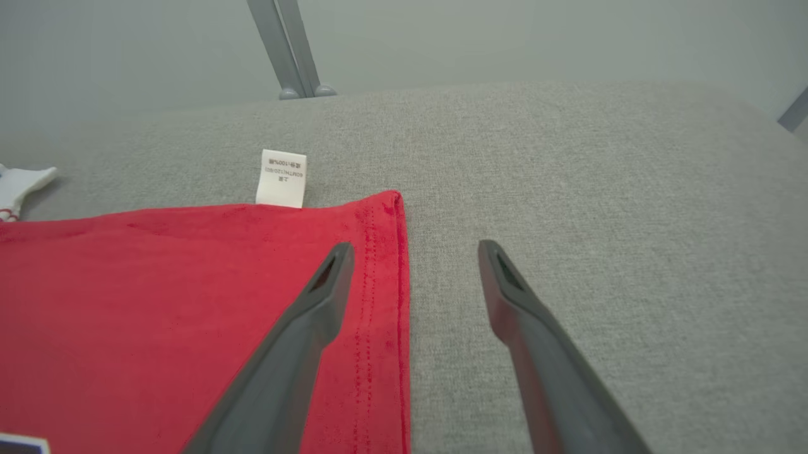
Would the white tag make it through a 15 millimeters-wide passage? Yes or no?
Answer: no
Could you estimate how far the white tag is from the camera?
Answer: 183 millimeters
